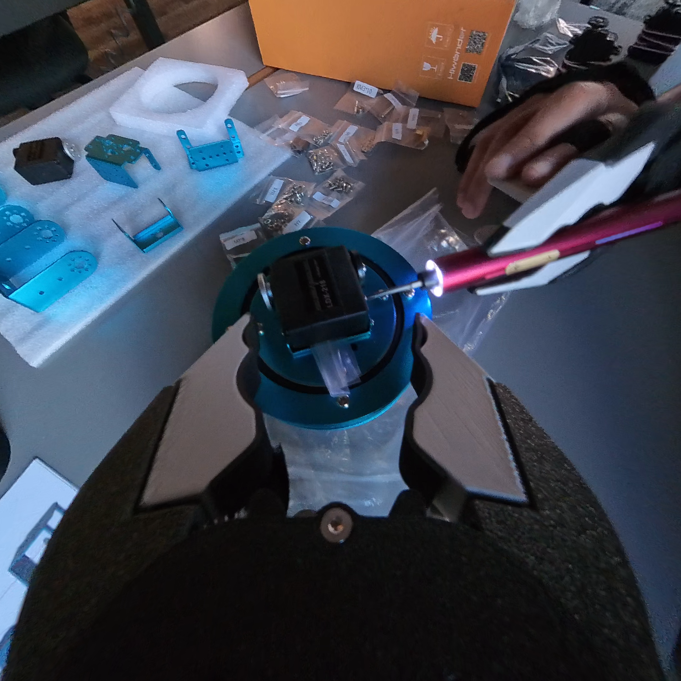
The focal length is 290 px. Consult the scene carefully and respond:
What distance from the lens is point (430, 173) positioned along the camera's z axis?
0.298 meters

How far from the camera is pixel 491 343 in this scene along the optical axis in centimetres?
22.8

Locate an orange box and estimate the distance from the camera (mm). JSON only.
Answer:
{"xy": [368, 48], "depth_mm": 323}

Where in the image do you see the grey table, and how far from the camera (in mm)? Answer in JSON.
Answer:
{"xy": [589, 368], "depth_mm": 218}

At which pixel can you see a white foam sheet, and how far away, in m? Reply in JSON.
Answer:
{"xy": [92, 236], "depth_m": 0.272}

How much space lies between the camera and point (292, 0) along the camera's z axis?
12.30 inches

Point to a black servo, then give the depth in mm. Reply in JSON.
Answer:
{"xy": [319, 294], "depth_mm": 135}

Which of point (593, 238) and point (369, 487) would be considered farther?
point (369, 487)

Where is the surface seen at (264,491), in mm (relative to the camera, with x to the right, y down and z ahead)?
(-16, 32, 60)

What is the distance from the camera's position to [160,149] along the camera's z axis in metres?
0.316

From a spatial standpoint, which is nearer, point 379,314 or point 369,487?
point 379,314

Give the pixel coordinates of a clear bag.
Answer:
(342,468)

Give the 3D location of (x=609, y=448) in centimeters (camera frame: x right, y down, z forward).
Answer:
(18.6, 7.5, 19.7)

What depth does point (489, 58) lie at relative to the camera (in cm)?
29.4

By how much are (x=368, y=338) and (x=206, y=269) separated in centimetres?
18.7

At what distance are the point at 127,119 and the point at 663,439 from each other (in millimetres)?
575

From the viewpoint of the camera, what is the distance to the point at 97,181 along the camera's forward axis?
299 mm

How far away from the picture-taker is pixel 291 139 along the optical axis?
0.319 metres

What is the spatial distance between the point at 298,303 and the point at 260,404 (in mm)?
52

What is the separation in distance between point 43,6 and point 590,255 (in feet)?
4.165

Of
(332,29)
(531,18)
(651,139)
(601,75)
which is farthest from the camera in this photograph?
(531,18)

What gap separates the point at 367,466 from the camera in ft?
0.643
